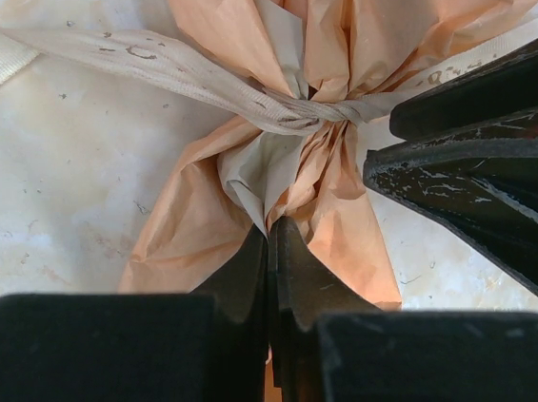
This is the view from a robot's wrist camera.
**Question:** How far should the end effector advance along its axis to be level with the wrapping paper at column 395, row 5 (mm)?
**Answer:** The wrapping paper at column 395, row 5: 45 mm.

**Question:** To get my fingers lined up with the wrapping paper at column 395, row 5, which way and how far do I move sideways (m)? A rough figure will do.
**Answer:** About 0.04 m right, I think.

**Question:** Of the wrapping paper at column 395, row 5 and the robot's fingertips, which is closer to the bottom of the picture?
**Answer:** The robot's fingertips are closer to the bottom edge than the wrapping paper at column 395, row 5.

